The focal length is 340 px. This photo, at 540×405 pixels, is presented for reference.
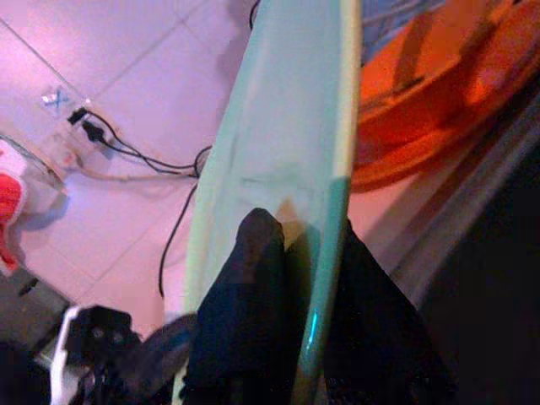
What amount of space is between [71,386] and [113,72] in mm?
660

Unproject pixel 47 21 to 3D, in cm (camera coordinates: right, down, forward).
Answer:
(-45.1, -35.8, 69.3)

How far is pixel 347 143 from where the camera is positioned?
0.214ft

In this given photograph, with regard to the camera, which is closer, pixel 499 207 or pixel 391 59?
pixel 499 207

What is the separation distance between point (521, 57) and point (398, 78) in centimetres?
13.4

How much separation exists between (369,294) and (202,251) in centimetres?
18.1

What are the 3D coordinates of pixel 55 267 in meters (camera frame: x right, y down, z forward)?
(-0.463, 0.158, 0.733)

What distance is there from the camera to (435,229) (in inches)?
8.05

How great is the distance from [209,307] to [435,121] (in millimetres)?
246

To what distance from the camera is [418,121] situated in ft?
0.824

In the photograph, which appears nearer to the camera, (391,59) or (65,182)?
(391,59)

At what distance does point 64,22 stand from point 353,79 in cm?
84.0

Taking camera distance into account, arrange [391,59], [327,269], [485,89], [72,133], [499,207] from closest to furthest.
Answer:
[327,269] < [499,207] < [485,89] < [391,59] < [72,133]

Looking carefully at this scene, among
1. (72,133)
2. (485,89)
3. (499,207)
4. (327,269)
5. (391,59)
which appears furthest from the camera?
(72,133)

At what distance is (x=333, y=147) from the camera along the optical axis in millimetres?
69

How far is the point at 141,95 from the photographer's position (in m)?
0.740

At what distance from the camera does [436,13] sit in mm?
321

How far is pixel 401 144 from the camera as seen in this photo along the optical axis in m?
0.276

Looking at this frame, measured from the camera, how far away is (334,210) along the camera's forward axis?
6.6cm

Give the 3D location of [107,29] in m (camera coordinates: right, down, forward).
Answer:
(-0.341, -0.356, 0.719)

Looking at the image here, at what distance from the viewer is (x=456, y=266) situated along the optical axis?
0.619ft

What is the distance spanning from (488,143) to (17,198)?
0.763 meters

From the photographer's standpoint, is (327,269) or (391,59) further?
(391,59)
